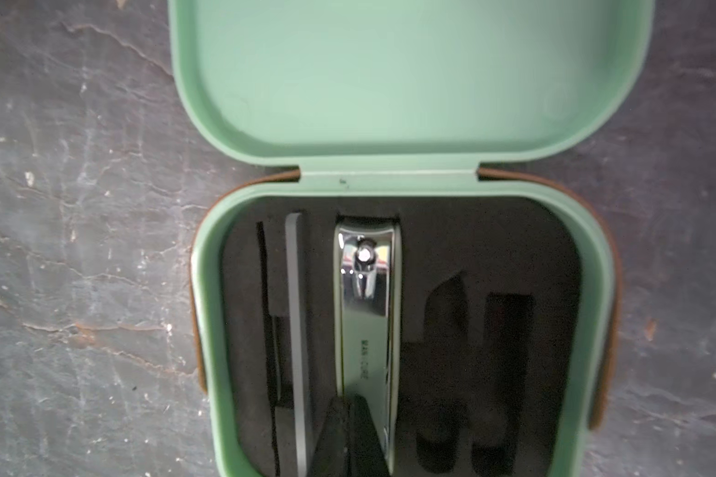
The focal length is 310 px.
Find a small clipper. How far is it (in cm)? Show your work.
Position in the image: (365, 241)
Endpoints: (335, 344), (399, 345)
Span in pixels = √((399 − 335)² + (345 − 344)²) = 64 px
True span ≈ 1.9 cm
Distance from the camera = focal length × true span ÷ span in pixels = 310 × 1.9 ÷ 64 = 9.2 cm
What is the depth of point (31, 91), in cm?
10.3
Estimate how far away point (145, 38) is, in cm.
9.4
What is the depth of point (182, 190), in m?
0.103
